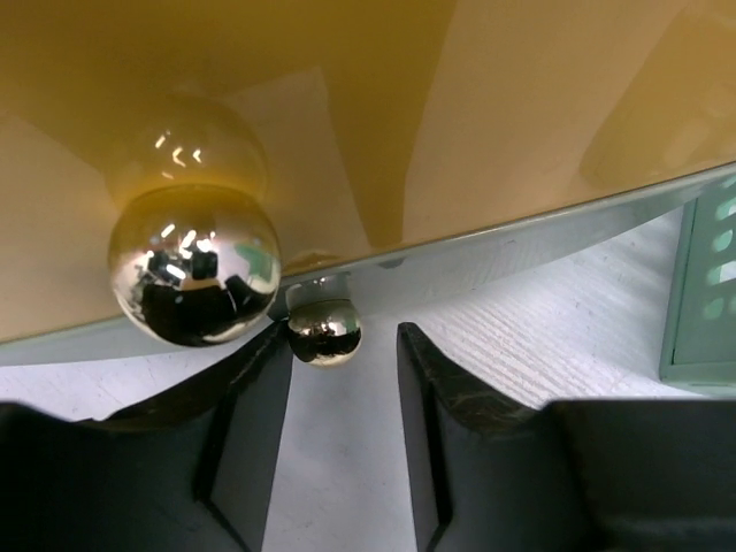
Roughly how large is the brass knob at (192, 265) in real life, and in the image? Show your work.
Physical size ~ 2.7 cm
Opposite edges: (109, 265), (280, 265)
Apparent size = 280 - 109 = 171 px
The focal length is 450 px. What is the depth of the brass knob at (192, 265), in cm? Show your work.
Distance from the camera = focal length * physical size / apparent size = 450 * 2.7 / 171 = 7.1 cm
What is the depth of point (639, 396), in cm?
17.2
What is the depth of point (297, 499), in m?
0.184
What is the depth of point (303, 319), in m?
0.130
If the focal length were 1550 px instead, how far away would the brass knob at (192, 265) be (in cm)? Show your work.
Distance from the camera = focal length * physical size / apparent size = 1550 * 2.7 / 171 = 24.5 cm
